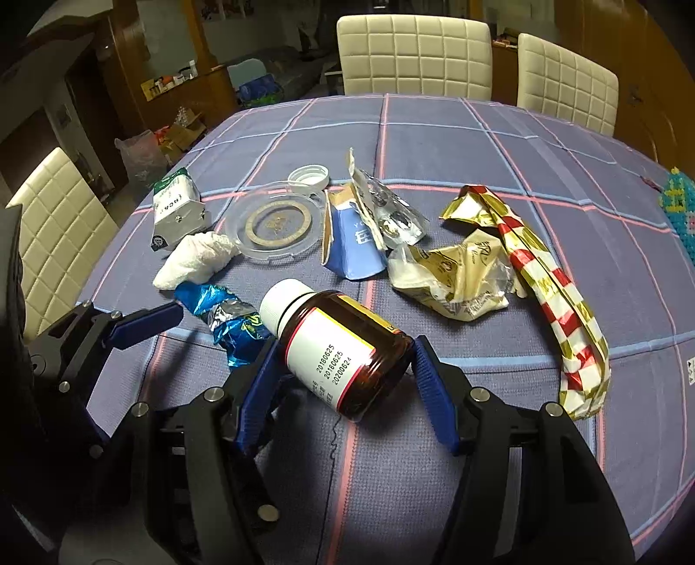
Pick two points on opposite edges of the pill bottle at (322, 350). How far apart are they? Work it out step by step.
Physical size ≈ 4.0 cm
Endpoints: (302, 382), (356, 301)
Size in pixels = sqrt((356 - 302)^2 + (382 - 301)^2) = 97 px
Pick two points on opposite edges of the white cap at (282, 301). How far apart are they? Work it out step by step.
Physical size ≈ 2.7 cm
Endpoints: (264, 324), (300, 281)
Size in pixels = sqrt((300 - 264)^2 + (324 - 281)^2) = 56 px
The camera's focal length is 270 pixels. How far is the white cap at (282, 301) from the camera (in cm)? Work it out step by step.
Depth = focal length * physical size / size in pixels = 270 * 2.7 / 56 = 13.0 cm
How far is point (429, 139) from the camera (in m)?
0.300
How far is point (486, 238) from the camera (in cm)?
15.1
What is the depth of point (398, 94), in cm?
44.2
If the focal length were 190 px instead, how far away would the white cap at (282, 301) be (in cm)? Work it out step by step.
Depth = focal length * physical size / size in pixels = 190 * 2.7 / 56 = 9.2 cm
